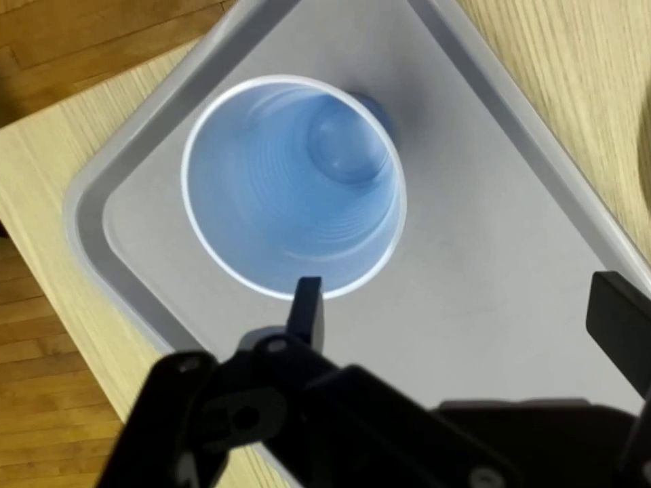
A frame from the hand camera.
### Need depth of the spot at pixel [528, 247] from the camera.
(a) 11.8 inches
(b) 123.8 inches
(c) 25.9 inches
(d) 56.6 inches
a

### How far into the scene is the spot at pixel [165, 300], counting from the camera?
(a) 8.1 inches
(b) 50.9 inches
(c) 27.5 inches
(d) 14.9 inches
d

### Camera-to-spot at pixel [472, 44] range?
(a) 5.0 inches
(b) 2.4 inches
(c) 20.4 inches
(d) 10.1 inches
d

### For the spot at pixel [478, 192] and the spot at pixel [34, 450], whose distance to the camera is larger?
(a) the spot at pixel [478, 192]
(b) the spot at pixel [34, 450]
b

### the depth at the spot at pixel [54, 387]?
(a) 58.9 inches
(b) 107.1 inches
a

### From this vantage point, how far off is the spot at pixel [598, 47]?
(a) 10.1 inches
(b) 21.8 inches
a

### How far apart are the spot at pixel [54, 387] and the spot at pixel [528, 247] in real space, point to point?
(a) 61.2 inches
(b) 114.6 inches
(c) 214.5 inches
a

